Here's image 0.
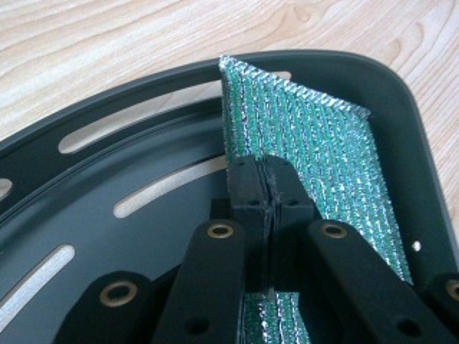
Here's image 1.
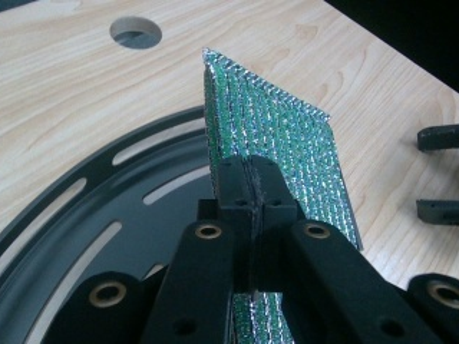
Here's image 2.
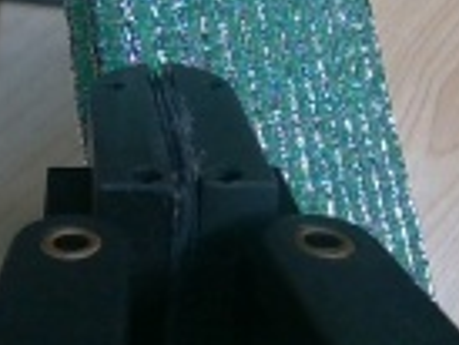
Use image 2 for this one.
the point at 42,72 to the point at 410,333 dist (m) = 0.145
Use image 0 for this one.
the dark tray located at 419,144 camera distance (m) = 0.138
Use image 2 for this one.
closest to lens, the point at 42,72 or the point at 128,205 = point at 128,205
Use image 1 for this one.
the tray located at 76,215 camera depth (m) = 0.197
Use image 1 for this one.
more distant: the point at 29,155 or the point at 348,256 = point at 29,155
